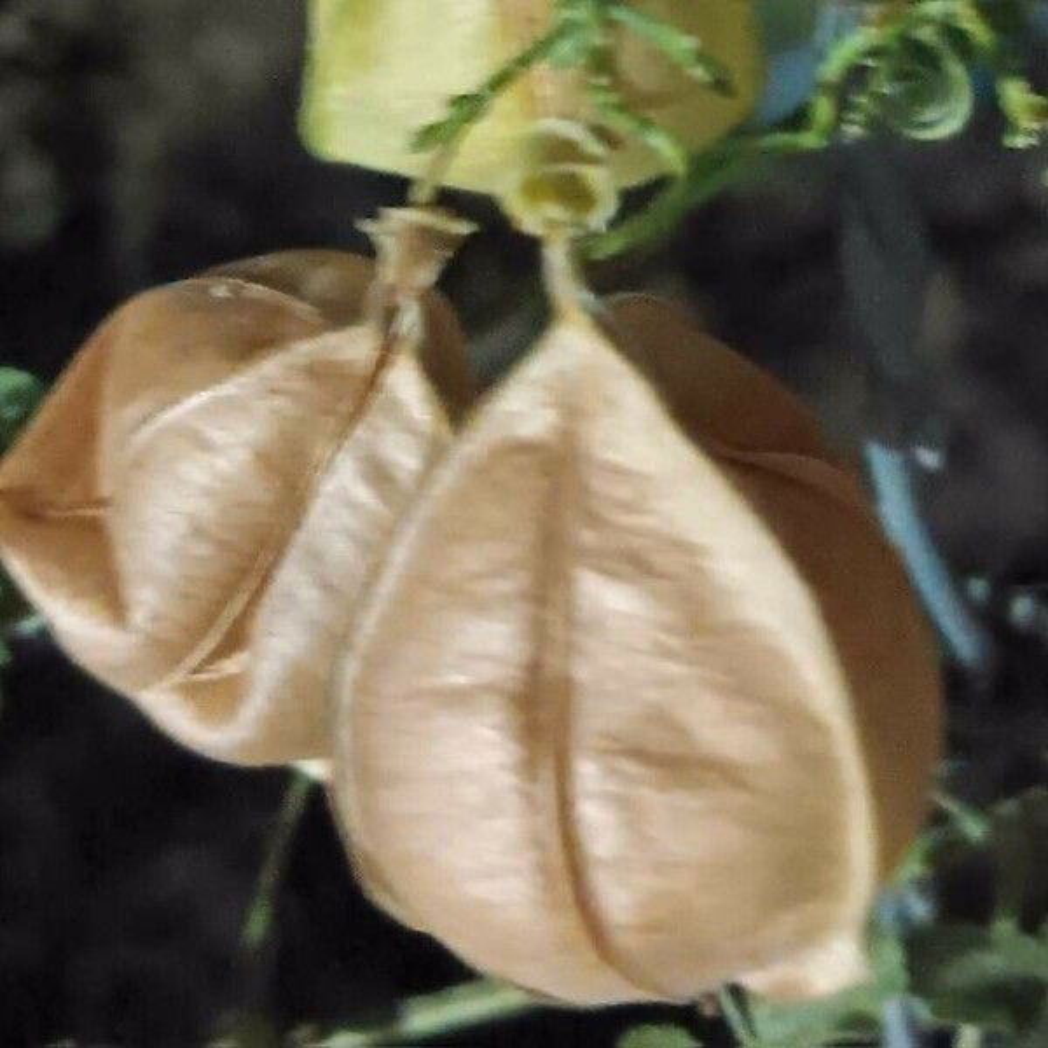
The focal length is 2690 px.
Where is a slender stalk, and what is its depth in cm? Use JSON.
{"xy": [441, 1015], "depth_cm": 11.9}
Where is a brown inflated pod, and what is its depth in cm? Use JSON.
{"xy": [636, 683], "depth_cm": 7.9}
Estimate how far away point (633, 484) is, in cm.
7.9
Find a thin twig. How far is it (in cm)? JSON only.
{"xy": [275, 863], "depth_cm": 11.3}
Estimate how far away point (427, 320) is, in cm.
8.9
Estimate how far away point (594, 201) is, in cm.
8.0
